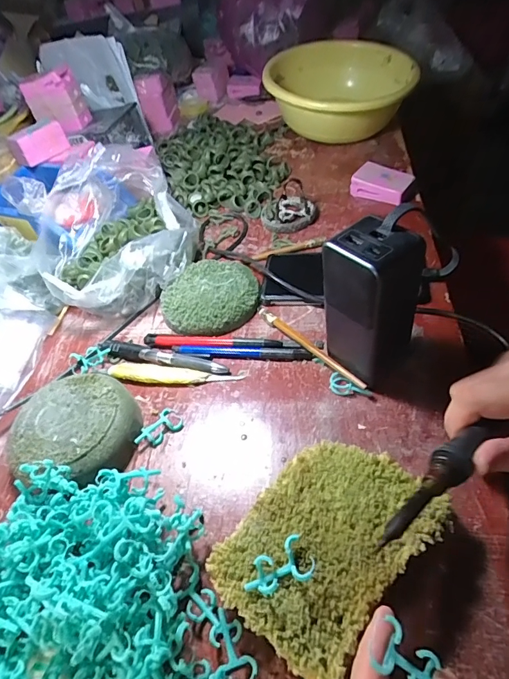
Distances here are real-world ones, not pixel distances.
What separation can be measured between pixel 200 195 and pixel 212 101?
446 millimetres

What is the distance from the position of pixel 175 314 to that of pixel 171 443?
0.141m

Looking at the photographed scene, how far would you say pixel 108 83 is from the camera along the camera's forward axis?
0.768m

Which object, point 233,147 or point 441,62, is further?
point 441,62

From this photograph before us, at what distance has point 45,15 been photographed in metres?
1.083

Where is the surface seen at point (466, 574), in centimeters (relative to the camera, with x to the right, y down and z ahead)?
(13.2, 14.6, 26.3)

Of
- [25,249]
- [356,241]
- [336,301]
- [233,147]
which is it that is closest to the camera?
[356,241]

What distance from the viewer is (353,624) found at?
0.224 meters

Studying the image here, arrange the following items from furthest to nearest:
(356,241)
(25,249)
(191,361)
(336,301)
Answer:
(25,249) → (191,361) → (336,301) → (356,241)

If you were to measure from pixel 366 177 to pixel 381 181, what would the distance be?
0.020 m

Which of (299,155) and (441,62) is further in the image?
(441,62)

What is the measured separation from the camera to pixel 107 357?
431 mm

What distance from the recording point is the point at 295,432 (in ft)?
1.136

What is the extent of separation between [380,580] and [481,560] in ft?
0.267

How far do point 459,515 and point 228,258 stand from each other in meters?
0.358

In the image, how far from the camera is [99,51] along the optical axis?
0.726 m

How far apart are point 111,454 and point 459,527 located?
0.258 meters

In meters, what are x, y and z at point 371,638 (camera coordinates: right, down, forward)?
(0.058, 0.149, 0.210)

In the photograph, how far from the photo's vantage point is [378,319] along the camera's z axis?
0.308 metres

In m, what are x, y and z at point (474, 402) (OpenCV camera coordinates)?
(0.137, 0.039, 0.263)

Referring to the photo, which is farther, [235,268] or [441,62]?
[441,62]

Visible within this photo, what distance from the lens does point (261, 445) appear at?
345 millimetres

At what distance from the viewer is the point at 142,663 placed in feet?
0.736
